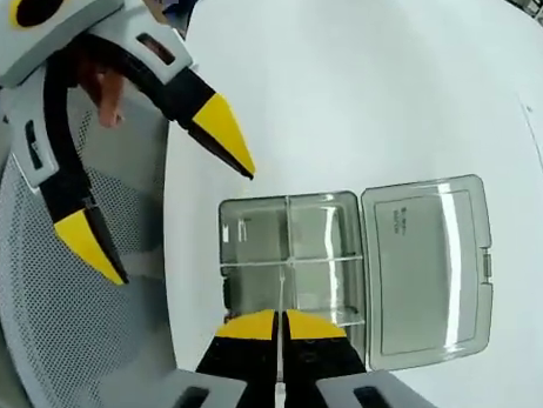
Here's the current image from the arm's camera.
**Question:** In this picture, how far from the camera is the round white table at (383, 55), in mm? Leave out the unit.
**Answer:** 274

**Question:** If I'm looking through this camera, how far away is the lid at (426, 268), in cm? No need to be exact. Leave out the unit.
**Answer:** 18

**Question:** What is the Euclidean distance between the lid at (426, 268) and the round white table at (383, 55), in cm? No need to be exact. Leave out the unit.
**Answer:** 28

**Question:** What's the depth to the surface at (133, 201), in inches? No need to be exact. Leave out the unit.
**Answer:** 10

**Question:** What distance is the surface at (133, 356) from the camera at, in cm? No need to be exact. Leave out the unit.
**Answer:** 22

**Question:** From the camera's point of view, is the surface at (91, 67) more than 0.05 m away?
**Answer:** yes

